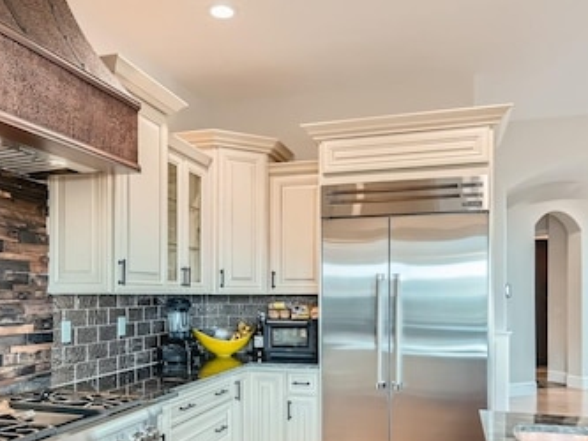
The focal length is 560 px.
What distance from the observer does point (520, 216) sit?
8.14m

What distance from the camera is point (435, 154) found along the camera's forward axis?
12.3 ft

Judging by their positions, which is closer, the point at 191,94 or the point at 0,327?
the point at 0,327

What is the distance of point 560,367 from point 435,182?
6542mm

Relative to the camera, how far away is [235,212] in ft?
13.6

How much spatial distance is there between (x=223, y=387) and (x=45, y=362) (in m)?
1.15

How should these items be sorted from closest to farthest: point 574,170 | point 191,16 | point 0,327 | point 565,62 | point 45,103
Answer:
point 45,103 → point 0,327 → point 191,16 → point 565,62 → point 574,170

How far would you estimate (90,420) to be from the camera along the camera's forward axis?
2.10 metres

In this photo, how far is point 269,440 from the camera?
12.5ft

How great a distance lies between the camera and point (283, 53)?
385 centimetres

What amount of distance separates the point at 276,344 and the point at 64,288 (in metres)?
1.80

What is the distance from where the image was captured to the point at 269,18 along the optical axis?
3.37m

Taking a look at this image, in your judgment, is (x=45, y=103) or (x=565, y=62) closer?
(x=45, y=103)

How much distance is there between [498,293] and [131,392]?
298 centimetres

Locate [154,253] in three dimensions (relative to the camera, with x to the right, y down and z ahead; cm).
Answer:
(-79, 19, 315)

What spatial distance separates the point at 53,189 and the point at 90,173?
0.23 m

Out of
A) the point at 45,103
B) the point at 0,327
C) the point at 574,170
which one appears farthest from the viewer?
the point at 574,170

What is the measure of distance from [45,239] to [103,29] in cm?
139

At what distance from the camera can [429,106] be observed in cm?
445

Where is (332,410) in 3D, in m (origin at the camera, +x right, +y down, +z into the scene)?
(0.27, 1.30, 3.71)

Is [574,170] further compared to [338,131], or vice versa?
[574,170]

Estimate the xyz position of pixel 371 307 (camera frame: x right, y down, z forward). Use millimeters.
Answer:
(514, 591, 3708)

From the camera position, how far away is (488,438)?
185cm
